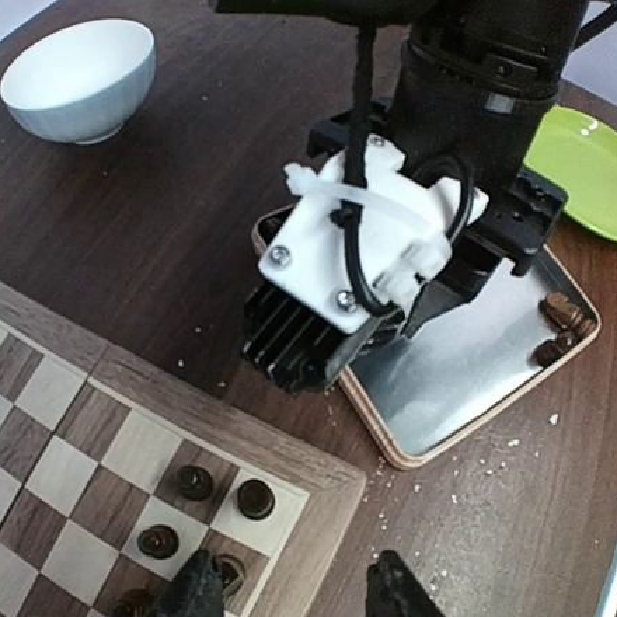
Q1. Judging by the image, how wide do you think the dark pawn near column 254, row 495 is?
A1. Somewhere near 1.6 centimeters.

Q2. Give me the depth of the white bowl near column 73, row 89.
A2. Maybe 32.3 centimeters.

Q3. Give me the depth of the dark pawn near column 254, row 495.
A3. Approximately 19.5 centimeters.

